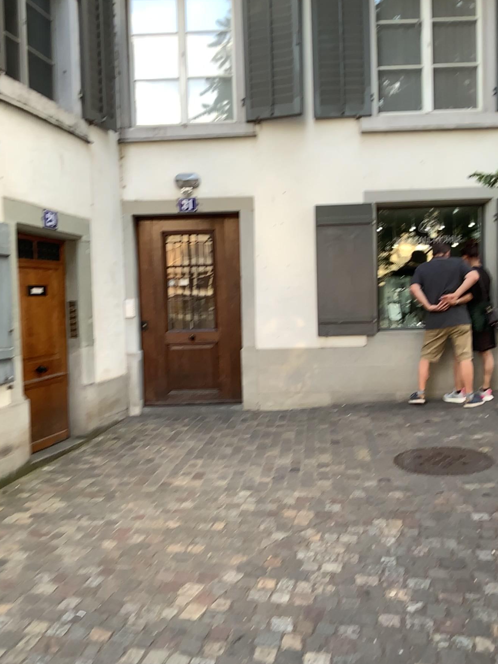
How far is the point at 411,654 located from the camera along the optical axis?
2.32 meters

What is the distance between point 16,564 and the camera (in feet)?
10.5

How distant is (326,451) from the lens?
487 cm

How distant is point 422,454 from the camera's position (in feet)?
15.0

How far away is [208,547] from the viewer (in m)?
3.29

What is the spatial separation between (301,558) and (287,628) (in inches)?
23.9

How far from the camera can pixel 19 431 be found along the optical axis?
4.81m

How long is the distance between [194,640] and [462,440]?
308 centimetres

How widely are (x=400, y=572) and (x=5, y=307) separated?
3221 mm

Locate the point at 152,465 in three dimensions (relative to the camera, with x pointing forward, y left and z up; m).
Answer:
(4.82, 0.78, -1.08)

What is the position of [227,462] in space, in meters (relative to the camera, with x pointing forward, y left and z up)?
(4.74, 0.16, -1.03)

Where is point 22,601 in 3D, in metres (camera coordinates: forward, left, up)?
(2.81, 1.07, -1.27)

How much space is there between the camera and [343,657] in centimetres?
232

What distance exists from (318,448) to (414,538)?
1.75 metres

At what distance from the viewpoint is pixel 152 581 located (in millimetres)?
2947

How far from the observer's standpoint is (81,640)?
2.50m
